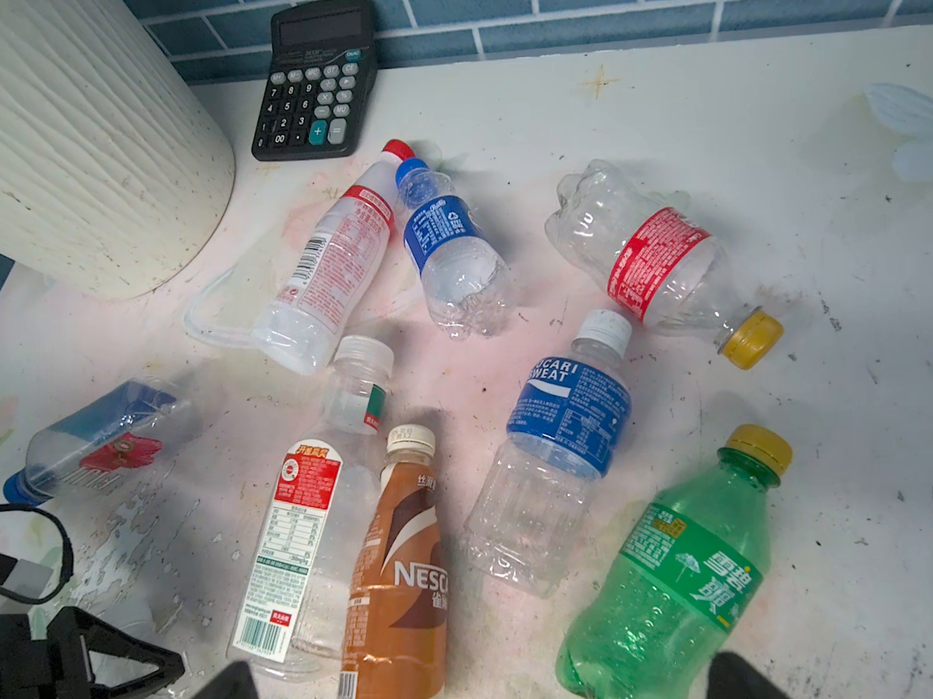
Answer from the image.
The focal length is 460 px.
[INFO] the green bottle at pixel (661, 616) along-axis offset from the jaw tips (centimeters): 9.1
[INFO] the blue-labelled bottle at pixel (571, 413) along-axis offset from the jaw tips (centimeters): 16.0
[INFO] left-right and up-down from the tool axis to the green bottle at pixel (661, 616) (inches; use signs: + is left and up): [-3.5, -3.4]
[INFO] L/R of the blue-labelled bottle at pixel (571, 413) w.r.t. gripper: right
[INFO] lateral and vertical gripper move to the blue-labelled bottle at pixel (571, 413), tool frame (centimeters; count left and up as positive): [-5.4, -2.1]
